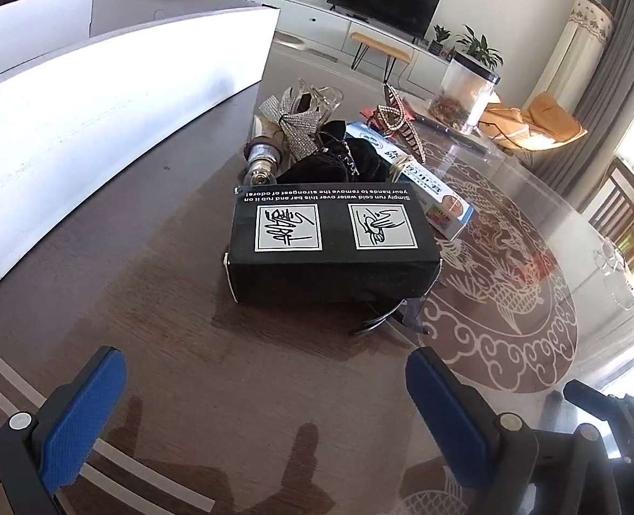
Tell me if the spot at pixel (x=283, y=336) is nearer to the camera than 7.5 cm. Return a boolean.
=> False
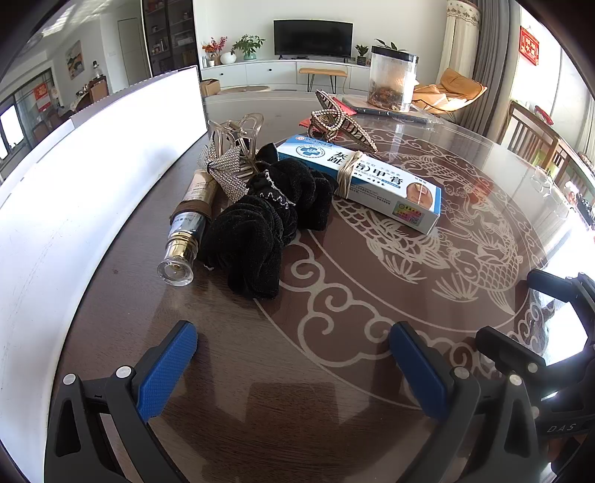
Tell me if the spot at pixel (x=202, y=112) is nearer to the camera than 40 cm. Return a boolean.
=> True
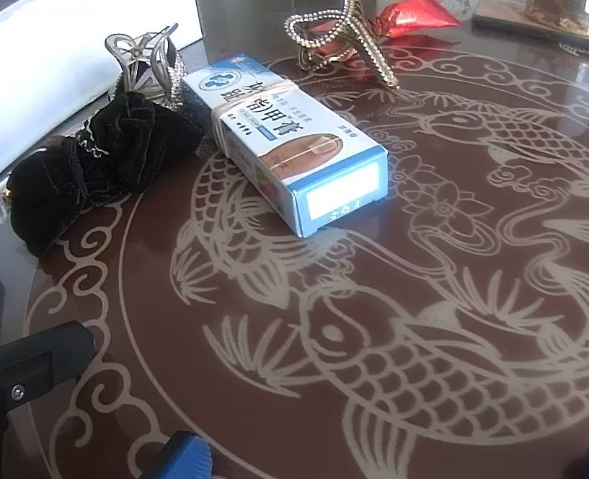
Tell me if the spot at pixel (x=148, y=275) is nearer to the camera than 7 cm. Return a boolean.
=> False
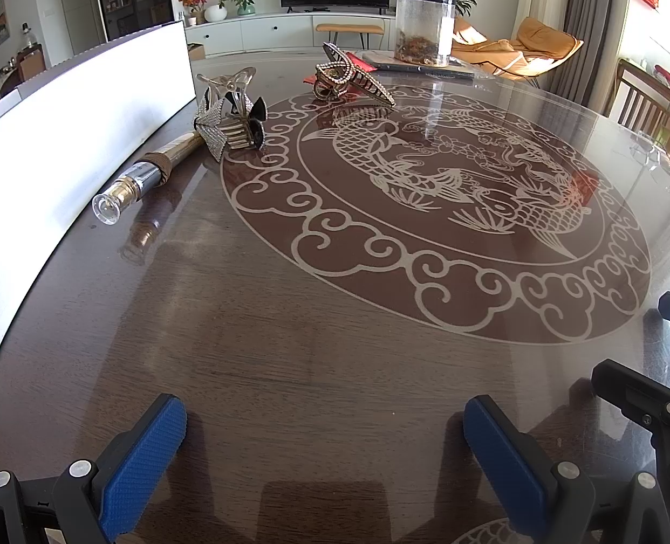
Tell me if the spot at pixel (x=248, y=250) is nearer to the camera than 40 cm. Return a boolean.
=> True
